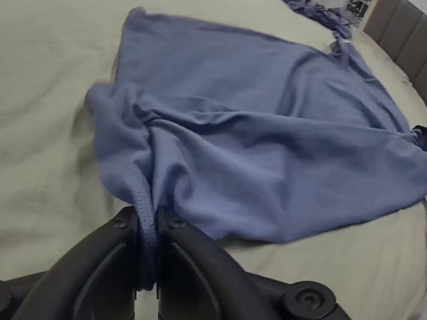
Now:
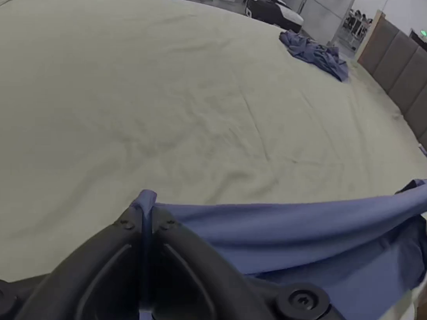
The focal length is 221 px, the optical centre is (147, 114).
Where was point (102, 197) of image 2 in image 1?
[67, 91]
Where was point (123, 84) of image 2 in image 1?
[108, 11]
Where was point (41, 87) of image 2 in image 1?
[27, 16]
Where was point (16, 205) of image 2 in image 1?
out of view
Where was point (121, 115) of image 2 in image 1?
[101, 30]
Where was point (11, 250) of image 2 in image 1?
out of view
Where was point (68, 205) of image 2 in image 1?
[29, 99]
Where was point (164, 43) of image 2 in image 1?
out of view
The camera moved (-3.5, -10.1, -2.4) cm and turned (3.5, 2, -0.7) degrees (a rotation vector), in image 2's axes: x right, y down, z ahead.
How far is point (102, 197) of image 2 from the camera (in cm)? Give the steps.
Same point in image 1: (67, 91)
Lens distortion: too large to triangulate
Depth ≈ 22.5 cm
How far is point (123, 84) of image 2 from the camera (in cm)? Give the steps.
Same point in image 1: (108, 11)
Lens distortion: too large to triangulate
Depth ≈ 37.0 cm
